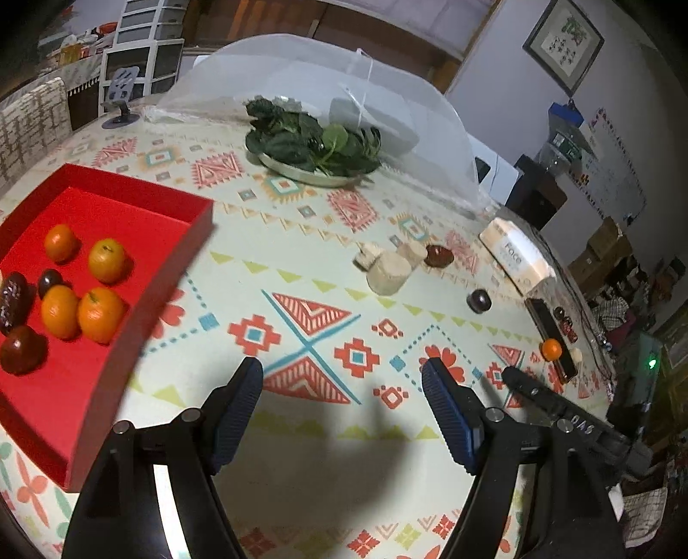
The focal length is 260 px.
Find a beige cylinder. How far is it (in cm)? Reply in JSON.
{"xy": [390, 270], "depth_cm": 22.7}
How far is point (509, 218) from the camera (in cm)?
65.9
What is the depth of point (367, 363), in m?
0.196
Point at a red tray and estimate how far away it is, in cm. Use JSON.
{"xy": [163, 225], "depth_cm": 19.5}
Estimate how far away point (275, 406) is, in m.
0.151
